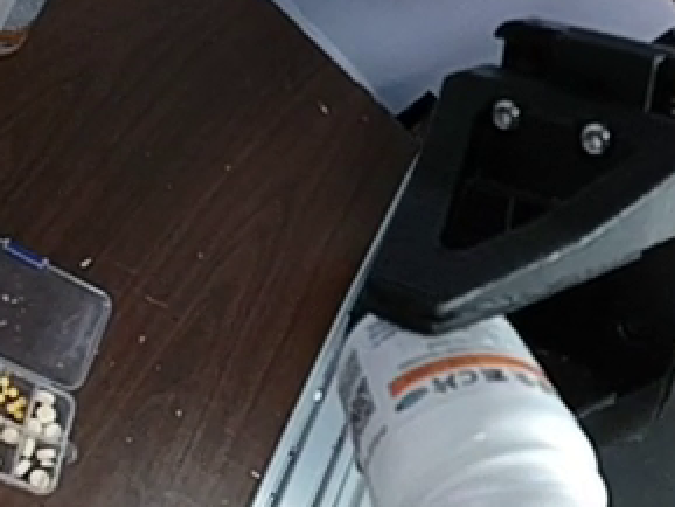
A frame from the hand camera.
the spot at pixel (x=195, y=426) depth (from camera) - 0.528m
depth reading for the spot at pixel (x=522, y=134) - 0.166m
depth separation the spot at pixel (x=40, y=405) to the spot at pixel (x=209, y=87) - 0.206m
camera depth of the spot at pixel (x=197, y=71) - 0.666m
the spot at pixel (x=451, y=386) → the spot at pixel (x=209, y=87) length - 0.594m
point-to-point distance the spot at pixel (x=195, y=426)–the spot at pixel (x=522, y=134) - 0.413m
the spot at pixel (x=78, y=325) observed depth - 0.482m
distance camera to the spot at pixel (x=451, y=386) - 0.109m
